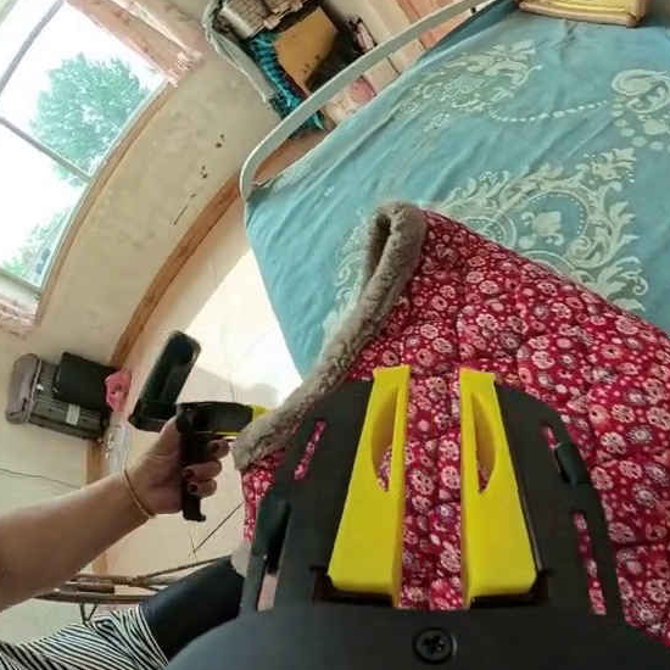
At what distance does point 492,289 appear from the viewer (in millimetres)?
263

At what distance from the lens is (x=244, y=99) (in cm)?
248.6

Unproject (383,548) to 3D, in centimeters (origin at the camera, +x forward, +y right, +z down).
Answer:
(6.0, 0.8, 4.3)

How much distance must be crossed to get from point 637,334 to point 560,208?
0.22m

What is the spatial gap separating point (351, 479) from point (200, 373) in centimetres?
223.1

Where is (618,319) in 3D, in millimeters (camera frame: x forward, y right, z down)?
(189, 202, -18)

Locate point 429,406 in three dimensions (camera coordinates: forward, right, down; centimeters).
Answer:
(24.1, 6.9, 5.2)

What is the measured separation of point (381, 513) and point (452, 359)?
20.7 cm

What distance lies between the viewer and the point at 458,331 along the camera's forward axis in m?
0.26

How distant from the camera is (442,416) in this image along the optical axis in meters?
0.23

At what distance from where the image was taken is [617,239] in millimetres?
267

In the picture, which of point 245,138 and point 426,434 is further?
point 245,138

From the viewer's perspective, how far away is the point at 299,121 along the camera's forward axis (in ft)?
2.36

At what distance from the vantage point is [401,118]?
1.976ft

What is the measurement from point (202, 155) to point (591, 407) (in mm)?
3261

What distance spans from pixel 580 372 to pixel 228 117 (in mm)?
3178

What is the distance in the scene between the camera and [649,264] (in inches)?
9.26

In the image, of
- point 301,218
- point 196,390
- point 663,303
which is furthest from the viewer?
point 196,390

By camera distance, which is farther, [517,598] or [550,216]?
[550,216]

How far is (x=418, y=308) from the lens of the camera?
295 millimetres

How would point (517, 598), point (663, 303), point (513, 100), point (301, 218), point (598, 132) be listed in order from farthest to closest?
point (301, 218) > point (513, 100) > point (598, 132) > point (663, 303) > point (517, 598)

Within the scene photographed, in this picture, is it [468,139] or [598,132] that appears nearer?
[598,132]
